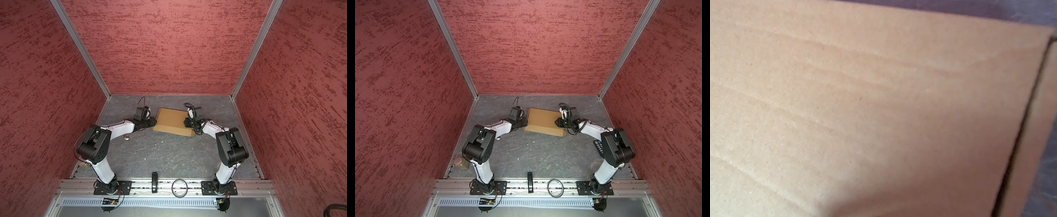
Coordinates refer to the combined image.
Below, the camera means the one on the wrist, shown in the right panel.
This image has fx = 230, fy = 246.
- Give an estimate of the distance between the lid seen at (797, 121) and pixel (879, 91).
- 4.3 cm
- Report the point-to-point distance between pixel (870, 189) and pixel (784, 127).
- 5.3 cm
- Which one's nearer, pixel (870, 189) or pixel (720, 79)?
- pixel (870, 189)
